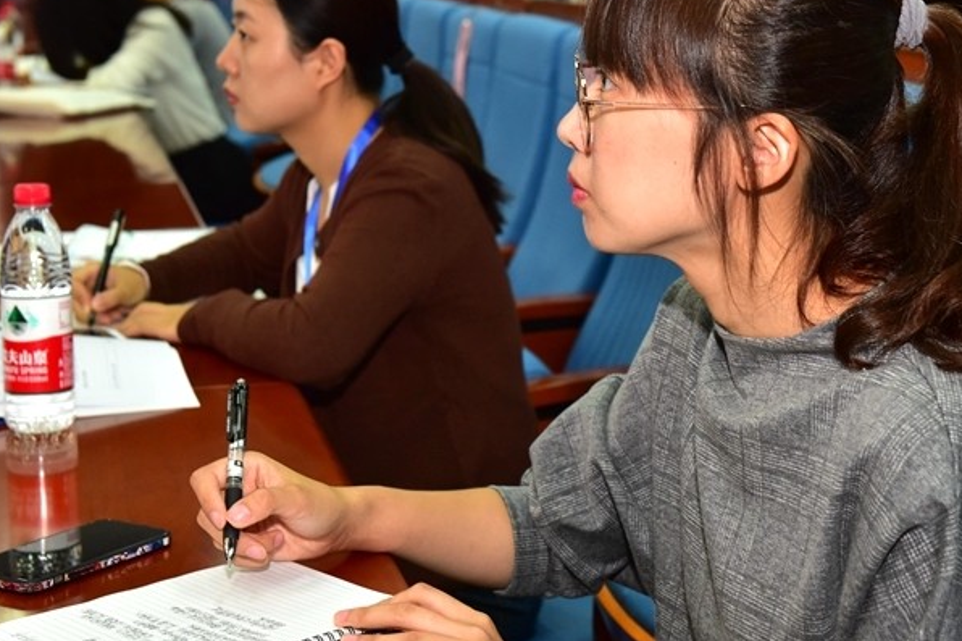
Between the plastic water bottle @ [37, 318] and the spiral notebook @ [170, 635], the one lying at greater depth is the plastic water bottle.
Going straight from the plastic water bottle @ [37, 318] to the purple lanyard @ [334, 192] covers 0.60m.
Along the camera's viewing axis, the purple lanyard @ [334, 192] is 2.76m out.
Relative to the camera, the black pen @ [234, 460] sits at a depth of 1.95m.
The distance from the camera to the black smartphone @ [65, 556] is 1.93m.
A straight line from the spiral notebook @ [170, 635] to the black pen @ [234, 460] would be 0.19m long.
The scene depth at the woman holding pen @ [786, 383] is 1.83m.
